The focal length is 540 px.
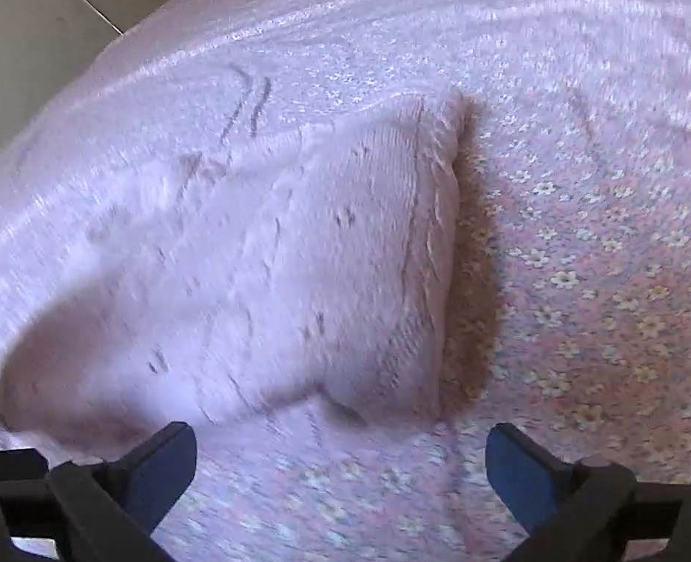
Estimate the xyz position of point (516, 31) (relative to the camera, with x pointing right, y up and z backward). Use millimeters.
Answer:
(146, 214, -424)

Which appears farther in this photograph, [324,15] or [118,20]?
[118,20]

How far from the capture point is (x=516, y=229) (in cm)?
26.0

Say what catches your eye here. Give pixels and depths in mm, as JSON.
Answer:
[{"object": "garment", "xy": [282, 283], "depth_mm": 199}]

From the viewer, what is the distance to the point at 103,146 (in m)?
0.608

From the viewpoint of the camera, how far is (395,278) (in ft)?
0.614

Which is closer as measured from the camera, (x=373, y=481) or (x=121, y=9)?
(x=373, y=481)

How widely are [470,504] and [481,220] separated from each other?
0.146m

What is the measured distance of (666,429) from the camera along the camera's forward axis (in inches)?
6.75

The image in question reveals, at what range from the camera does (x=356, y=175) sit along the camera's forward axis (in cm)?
22.8

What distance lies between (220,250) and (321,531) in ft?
0.434

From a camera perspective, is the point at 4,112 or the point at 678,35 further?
the point at 4,112

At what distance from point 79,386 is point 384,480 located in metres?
0.137

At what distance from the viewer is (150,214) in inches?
12.41

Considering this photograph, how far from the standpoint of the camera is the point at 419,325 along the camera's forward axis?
0.588ft

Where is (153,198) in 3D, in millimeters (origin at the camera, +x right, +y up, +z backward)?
(-120, 52, -330)

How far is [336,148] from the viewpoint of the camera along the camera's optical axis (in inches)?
9.85

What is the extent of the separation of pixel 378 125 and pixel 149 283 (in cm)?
13.4
